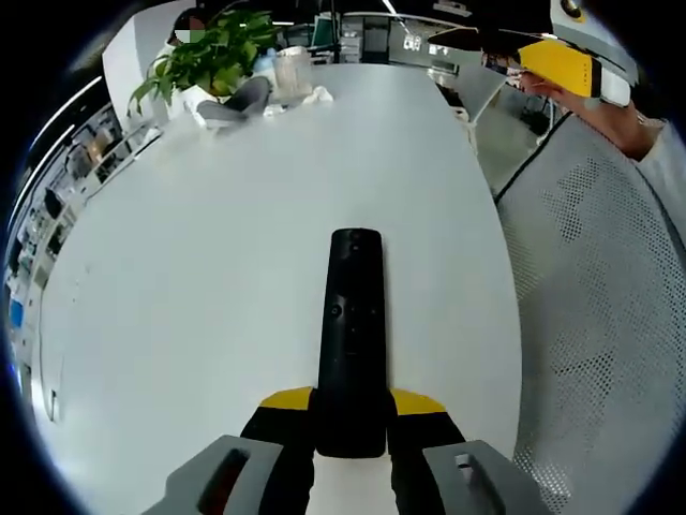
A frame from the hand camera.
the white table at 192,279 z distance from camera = 16.2 cm
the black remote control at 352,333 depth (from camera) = 11.3 cm
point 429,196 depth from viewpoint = 20.9 cm
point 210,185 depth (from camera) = 23.2 cm
